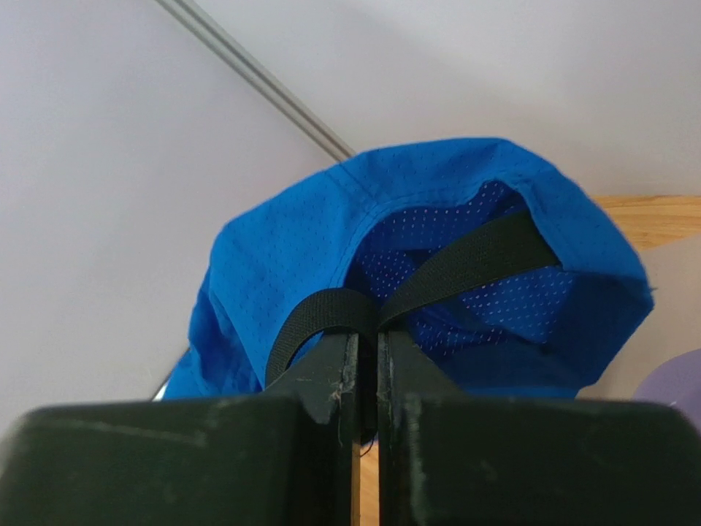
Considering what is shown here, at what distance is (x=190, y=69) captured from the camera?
2.543ft

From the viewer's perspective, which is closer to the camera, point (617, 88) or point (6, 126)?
point (617, 88)

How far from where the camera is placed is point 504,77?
51.6 cm

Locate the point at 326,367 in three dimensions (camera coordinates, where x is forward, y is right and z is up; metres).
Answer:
(0.093, -0.005, -0.021)

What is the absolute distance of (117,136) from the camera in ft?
2.420

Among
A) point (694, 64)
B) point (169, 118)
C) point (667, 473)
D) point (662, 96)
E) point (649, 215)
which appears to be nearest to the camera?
point (667, 473)

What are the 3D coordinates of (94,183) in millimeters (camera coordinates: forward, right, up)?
(732, -388, 121)

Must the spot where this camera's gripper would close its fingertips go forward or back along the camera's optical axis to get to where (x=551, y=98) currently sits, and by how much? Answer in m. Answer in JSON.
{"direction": "forward", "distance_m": 0.357}

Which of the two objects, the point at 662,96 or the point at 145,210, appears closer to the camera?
the point at 662,96

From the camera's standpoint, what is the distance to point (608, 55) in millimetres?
418

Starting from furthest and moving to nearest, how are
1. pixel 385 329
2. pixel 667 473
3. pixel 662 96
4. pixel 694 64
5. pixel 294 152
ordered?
pixel 294 152 → pixel 662 96 → pixel 694 64 → pixel 385 329 → pixel 667 473

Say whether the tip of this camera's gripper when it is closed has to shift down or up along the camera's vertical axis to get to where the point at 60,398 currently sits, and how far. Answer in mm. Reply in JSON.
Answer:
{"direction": "down", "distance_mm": 193}

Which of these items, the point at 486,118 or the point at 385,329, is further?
the point at 486,118

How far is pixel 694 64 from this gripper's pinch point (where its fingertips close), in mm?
411

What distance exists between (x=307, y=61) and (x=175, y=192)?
0.303 m

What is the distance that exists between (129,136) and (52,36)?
6.30 inches

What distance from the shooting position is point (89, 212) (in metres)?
0.734

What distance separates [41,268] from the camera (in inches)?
28.04

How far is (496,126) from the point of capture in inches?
23.77

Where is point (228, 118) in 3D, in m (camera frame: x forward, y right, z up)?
(0.818, -0.208, 0.248)

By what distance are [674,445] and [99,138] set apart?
828 millimetres

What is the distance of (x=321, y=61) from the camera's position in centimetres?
68.9

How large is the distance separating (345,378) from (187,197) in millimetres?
776

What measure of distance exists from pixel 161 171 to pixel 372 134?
352 mm

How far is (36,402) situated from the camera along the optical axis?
0.731m

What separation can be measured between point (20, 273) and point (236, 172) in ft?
1.166

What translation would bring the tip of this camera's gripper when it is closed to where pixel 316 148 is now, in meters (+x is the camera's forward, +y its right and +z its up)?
(0.759, -0.071, 0.236)
